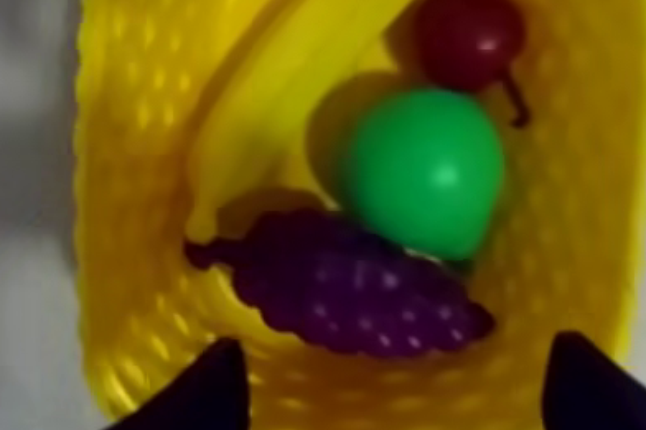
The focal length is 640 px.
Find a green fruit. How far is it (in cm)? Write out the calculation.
Position in the image: (424, 155)
Opposite edges: (399, 243), (450, 93)
Size in the image = √((450 − 399)² + (243 − 93)²) = 158 px
Actual size ≈ 6.2 cm
Distance = focal length × actual size ÷ size in the image = 640 × 6.2 ÷ 158 = 25.1 cm
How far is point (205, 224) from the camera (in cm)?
26.5
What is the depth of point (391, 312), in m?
0.243
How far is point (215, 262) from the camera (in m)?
0.266
